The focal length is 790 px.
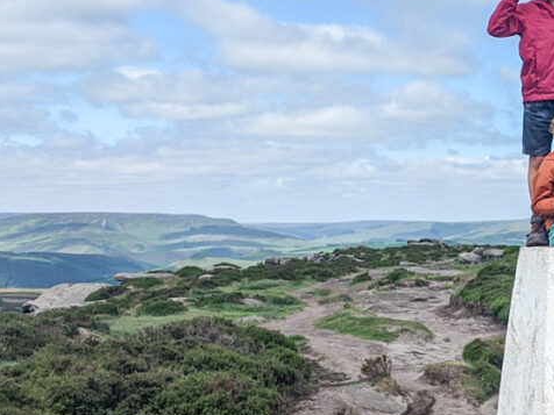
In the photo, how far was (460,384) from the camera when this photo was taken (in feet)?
56.3

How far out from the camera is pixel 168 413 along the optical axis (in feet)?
45.9

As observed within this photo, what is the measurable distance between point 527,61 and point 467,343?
57.1 feet

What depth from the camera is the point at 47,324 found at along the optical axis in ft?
78.9

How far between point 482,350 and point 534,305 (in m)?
13.9

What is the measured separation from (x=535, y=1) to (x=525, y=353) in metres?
3.27

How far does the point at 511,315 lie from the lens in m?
7.12

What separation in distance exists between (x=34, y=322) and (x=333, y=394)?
1114 centimetres

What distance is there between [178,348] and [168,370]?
2.11 metres

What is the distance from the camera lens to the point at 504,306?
27707mm

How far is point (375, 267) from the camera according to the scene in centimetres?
4783

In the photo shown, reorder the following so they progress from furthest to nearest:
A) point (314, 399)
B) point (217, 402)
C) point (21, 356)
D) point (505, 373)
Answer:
point (21, 356), point (314, 399), point (217, 402), point (505, 373)

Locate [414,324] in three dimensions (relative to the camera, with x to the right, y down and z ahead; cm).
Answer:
(460, 393, 2585)

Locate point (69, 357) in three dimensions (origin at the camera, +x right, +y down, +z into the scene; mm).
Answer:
(-4499, 3284, 17388)

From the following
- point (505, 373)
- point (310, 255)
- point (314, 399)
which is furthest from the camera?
point (310, 255)

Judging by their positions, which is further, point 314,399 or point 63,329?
point 63,329

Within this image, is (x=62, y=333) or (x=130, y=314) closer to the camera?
(x=62, y=333)

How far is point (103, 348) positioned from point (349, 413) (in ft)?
22.1

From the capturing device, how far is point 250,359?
17244 mm

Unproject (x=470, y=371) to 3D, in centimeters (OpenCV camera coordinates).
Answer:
(449, 381, 1783)

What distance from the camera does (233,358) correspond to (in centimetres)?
1701

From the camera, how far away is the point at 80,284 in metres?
45.4

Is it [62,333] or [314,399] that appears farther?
[62,333]
